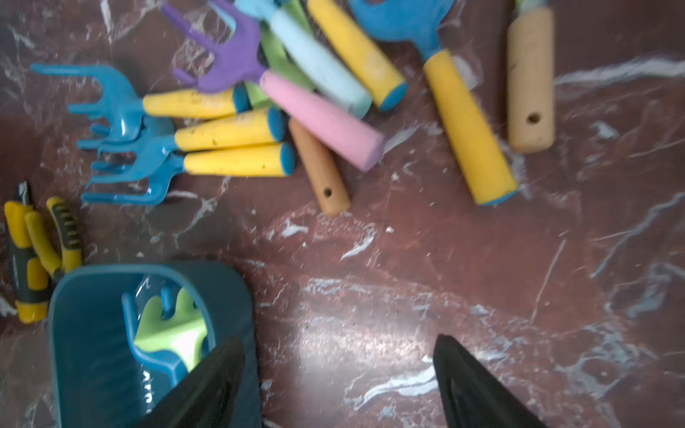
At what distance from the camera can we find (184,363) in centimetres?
22.3

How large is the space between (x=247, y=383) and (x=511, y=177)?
248 millimetres

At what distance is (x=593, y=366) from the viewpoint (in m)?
0.167

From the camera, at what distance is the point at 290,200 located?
21.7cm

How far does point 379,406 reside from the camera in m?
0.204

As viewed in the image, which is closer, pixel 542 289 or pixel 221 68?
pixel 542 289

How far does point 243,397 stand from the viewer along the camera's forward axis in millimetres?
192

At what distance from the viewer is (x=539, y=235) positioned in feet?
0.564

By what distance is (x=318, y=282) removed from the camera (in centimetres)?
21.3

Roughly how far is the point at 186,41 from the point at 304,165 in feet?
0.585

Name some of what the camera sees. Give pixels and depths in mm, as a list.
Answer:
- yellow-handled rake (468, 136): 161 mm
- pink handle (323, 118): 165 mm

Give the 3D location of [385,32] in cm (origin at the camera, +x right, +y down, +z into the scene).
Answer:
(3.6, -12.1, 17.5)

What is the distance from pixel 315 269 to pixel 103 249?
0.253m

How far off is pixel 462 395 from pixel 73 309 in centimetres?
29.8

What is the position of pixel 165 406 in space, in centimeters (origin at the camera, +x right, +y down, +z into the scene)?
(-4.4, 4.7, 6.2)

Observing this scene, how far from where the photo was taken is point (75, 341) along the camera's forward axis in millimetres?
211

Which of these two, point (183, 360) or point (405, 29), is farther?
point (183, 360)

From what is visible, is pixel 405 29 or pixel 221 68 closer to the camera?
pixel 405 29
